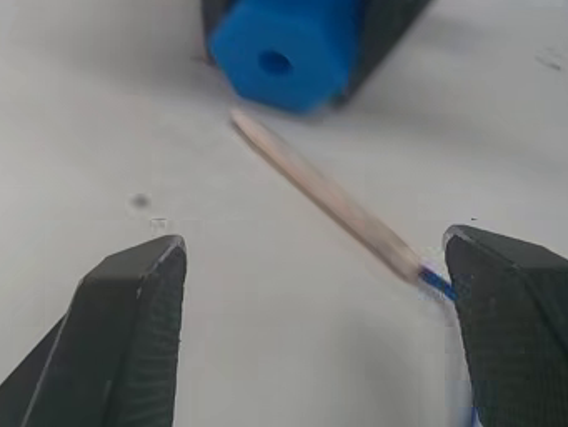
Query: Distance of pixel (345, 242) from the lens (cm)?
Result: 14.2
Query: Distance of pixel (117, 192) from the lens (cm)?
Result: 13.9
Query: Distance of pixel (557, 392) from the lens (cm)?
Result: 6.7
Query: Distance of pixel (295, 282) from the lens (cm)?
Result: 13.5
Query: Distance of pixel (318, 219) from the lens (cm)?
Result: 14.5
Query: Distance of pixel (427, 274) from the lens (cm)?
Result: 13.8
